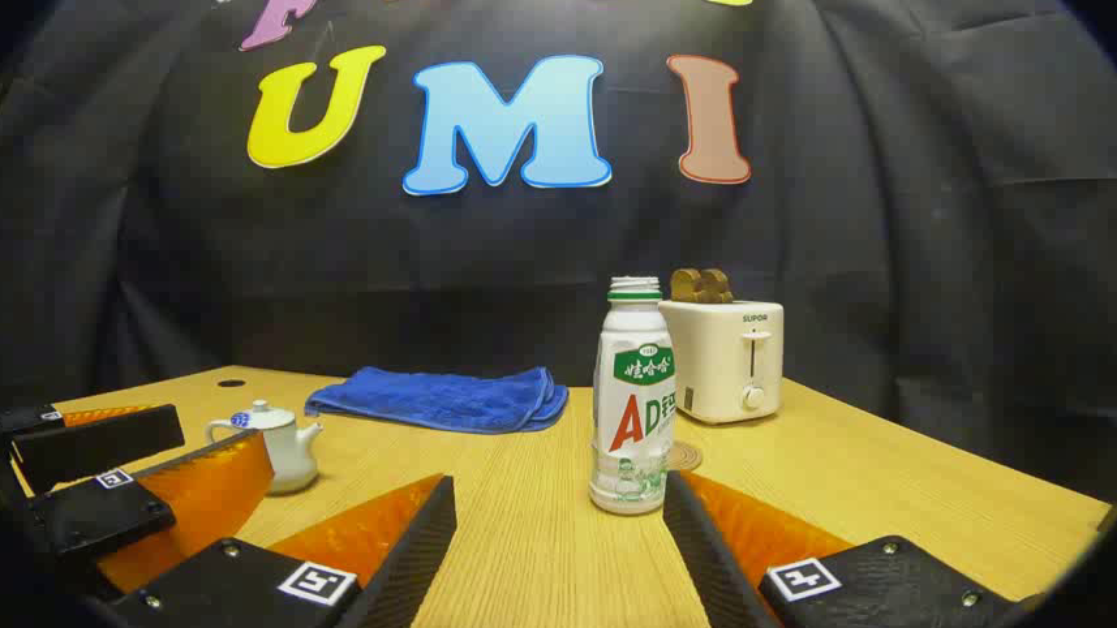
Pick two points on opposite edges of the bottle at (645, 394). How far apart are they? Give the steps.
Real size ≈ 5.8 cm
Opposite edges: (593, 393), (675, 396)
Size in pixels = √((675 − 593)² + (396 − 393)²) = 82 px
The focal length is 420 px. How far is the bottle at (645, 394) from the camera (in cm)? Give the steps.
Distance = focal length × real size ÷ size in pixels = 420 × 5.8 ÷ 82 = 29.7 cm
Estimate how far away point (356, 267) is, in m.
0.68
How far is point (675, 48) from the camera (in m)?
0.70
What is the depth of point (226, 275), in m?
0.65
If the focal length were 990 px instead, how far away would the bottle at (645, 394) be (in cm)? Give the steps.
Distance = focal length × real size ÷ size in pixels = 990 × 5.8 ÷ 82 = 70.0 cm
